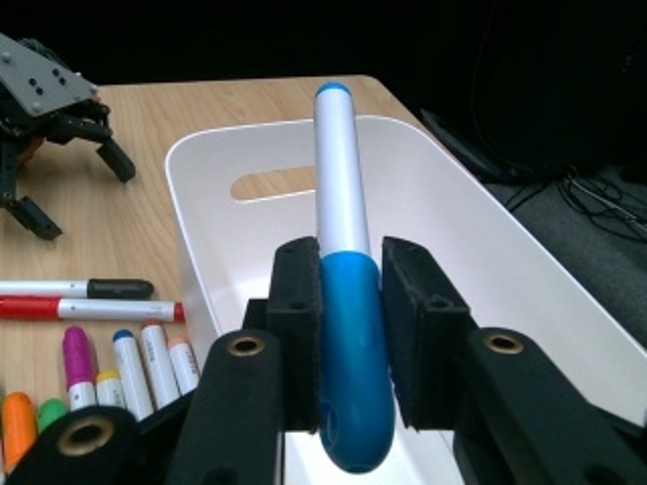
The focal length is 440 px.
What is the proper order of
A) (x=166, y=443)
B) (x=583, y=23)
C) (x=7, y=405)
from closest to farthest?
1. (x=166, y=443)
2. (x=7, y=405)
3. (x=583, y=23)

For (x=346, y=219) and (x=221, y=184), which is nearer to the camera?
(x=346, y=219)

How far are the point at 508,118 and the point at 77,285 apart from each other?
154.0cm

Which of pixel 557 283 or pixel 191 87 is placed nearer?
pixel 557 283

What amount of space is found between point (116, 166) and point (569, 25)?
1.368 metres

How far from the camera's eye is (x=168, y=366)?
297 mm

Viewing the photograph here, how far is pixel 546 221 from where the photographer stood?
1.627 meters

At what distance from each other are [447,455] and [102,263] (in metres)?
0.304

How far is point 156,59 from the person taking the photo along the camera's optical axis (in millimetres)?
1042

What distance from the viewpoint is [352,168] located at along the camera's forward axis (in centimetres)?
15.1

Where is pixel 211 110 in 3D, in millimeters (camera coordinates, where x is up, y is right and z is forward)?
(166, -141, 548)

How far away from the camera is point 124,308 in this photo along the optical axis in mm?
322

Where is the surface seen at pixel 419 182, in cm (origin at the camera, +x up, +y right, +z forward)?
(4.3, 6.9, 31.9)

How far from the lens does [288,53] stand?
123.9cm

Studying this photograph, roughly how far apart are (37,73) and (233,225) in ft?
0.595

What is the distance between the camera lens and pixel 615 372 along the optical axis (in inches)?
8.80

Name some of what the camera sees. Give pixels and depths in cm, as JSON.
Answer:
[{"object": "blue marker", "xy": [344, 203], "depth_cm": 13.0}, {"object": "bin", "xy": [451, 203], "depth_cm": 29.8}]

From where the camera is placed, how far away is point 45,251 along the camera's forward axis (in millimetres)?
357
